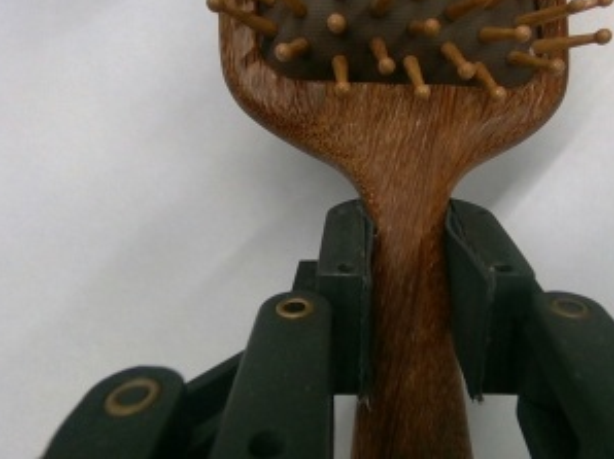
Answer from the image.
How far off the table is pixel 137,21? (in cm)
Approximately 0.0 centimetres

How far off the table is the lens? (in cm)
Approximately 12.5 centimetres

